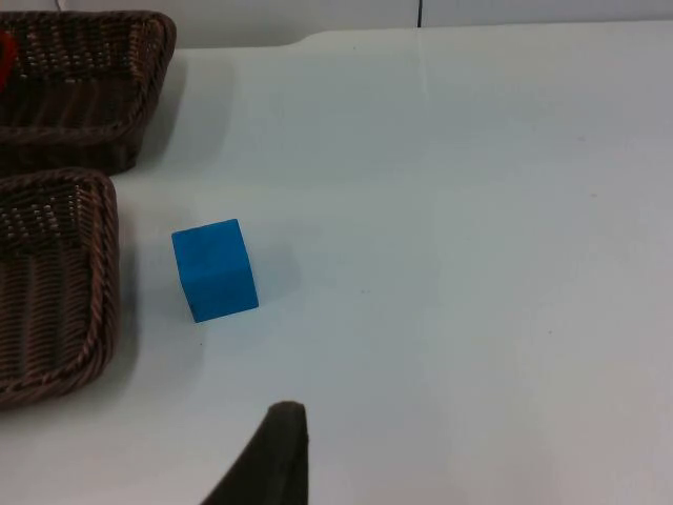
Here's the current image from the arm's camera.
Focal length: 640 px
### The blue cube — how wide is it in reality?
1) 0.118 m 2) 0.075 m 3) 0.186 m 4) 0.048 m
4

### The blue cube — depth?
1) 0.275 m 2) 0.450 m
2

### Longest visible extent of the blue cube?
1) 0.067 m 2) 0.036 m 3) 0.125 m
1

